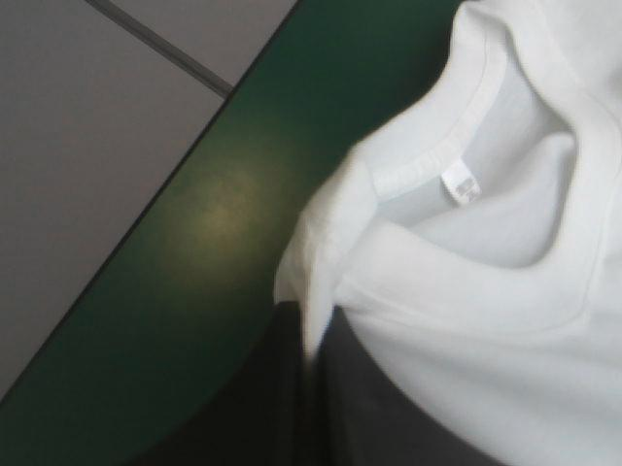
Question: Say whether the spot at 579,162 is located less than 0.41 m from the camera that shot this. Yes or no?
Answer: yes

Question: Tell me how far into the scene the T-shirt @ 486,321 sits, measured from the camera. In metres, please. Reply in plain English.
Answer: The T-shirt @ 486,321 sits 0.200 m from the camera.

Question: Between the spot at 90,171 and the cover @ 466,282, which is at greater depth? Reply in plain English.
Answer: Of the pair the spot at 90,171 and the cover @ 466,282, the one farther out is the spot at 90,171.

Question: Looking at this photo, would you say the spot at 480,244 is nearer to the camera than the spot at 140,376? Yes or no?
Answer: yes

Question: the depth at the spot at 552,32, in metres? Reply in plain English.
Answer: In camera coordinates, the spot at 552,32 has a depth of 0.230 m.

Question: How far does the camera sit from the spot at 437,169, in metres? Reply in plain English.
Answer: Judging by eye, the spot at 437,169 is 0.216 m from the camera.

